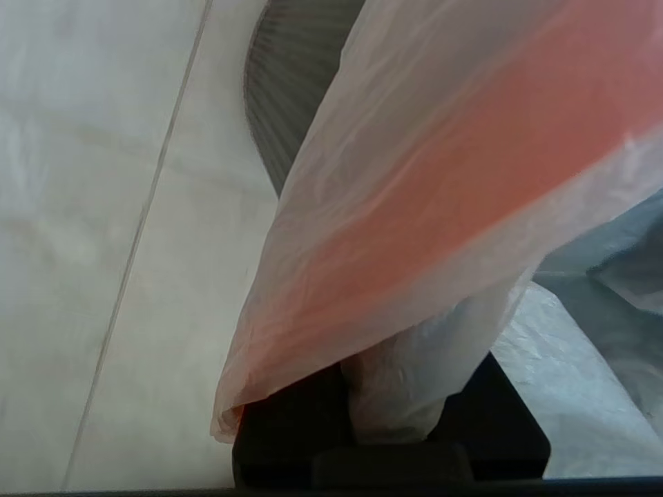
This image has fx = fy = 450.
1. Compare the depth of the surface at (245, 22) and the surface at (154, 319); which is closer to the camera? Tell me briefly.
Going with the surface at (245, 22).
2. What depth does the camera see the surface at (44, 59) at? Roughly is fine. Tell me briefly.
0.28 metres from the camera.
3. Which of these two is further from the camera: the surface at (233, 237), the surface at (200, 27)? Answer in a sentence.
I'd go with the surface at (233, 237).
4. Does the surface at (61, 270) lie beyond 0.14 metres of the camera?
Yep.
5. The surface at (255, 50) is how far from the surface at (245, 22)? Roughly is fine. Tell me briefly.
Approximately 0.02 metres.
6. Now find how far the surface at (44, 59) is from the surface at (200, 27). Roughly is fine. Answer in a sentence.
It's about 0.10 metres.
